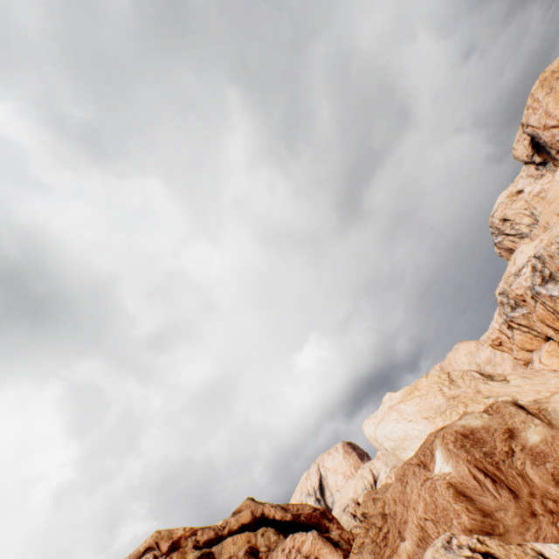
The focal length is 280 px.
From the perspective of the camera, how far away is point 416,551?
17453mm

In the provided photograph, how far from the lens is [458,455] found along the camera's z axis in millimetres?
18812

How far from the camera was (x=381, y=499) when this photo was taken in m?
23.8

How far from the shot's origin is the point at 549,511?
15570 millimetres

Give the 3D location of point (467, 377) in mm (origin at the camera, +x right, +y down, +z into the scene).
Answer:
(19951, 10415, 29625)

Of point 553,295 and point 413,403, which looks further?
point 553,295

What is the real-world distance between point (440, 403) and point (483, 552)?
52.3ft

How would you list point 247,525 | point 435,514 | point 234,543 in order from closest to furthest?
point 435,514, point 234,543, point 247,525

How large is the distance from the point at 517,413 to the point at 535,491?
538cm

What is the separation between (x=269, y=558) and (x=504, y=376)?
94.9ft

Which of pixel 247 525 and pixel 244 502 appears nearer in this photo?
pixel 247 525

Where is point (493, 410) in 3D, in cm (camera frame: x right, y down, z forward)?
(1625, 996, 2119)

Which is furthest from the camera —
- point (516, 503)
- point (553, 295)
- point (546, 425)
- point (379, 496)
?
point (553, 295)

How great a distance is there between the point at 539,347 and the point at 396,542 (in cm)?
4635

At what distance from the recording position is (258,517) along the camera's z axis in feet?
98.1

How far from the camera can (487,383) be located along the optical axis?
2859 cm

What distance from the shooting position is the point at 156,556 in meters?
25.3

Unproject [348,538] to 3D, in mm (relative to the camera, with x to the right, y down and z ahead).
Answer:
(7616, 28405, 30656)

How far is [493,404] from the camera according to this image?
2173cm

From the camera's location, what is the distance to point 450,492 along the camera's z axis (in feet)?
57.6

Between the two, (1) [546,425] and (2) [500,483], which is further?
(1) [546,425]

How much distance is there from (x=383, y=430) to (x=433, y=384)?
800 cm

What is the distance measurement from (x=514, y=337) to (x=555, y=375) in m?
29.0
